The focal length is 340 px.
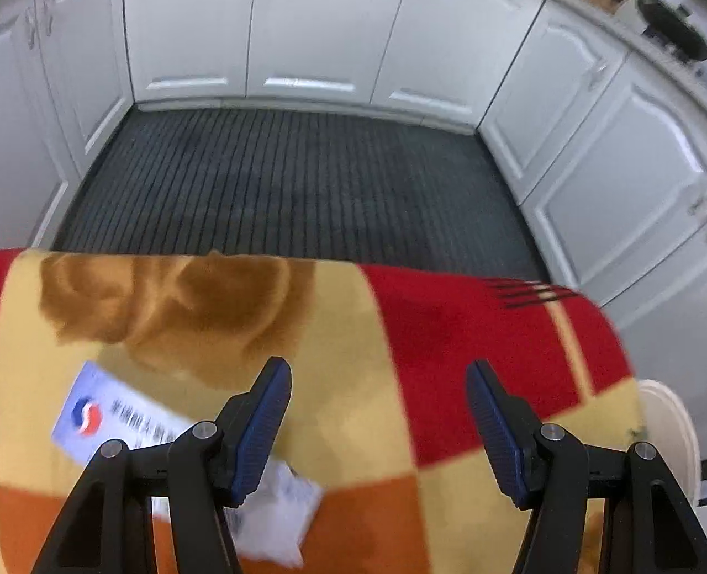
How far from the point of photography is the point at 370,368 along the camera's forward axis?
0.169 metres

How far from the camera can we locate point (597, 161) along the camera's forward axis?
2.157 ft

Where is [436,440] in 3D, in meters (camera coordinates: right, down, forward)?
(0.041, 0.077, 0.155)

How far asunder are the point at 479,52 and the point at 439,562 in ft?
4.276

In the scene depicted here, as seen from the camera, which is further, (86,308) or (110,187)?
(110,187)

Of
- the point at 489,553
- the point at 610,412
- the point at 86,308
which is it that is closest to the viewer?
the point at 489,553

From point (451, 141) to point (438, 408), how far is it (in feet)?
4.185

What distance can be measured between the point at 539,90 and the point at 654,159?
1.655ft

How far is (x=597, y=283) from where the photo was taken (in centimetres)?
69.3

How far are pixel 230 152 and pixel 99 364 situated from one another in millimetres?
972

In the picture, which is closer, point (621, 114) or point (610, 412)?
point (610, 412)

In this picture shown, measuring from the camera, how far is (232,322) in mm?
166

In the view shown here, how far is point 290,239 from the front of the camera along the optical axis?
83.9cm

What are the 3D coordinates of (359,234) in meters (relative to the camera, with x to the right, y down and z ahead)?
(0.015, -0.139, 0.889)

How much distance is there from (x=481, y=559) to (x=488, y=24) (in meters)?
1.289

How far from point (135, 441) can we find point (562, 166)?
1.053m

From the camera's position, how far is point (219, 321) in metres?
0.165

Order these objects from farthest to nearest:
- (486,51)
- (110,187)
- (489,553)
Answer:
(486,51) > (110,187) > (489,553)

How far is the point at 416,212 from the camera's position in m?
0.968

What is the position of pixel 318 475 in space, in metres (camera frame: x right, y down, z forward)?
(-0.017, 0.086, 0.137)

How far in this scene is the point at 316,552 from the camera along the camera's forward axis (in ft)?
0.385

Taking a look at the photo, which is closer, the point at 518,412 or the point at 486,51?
the point at 518,412

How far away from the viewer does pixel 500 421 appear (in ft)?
0.264
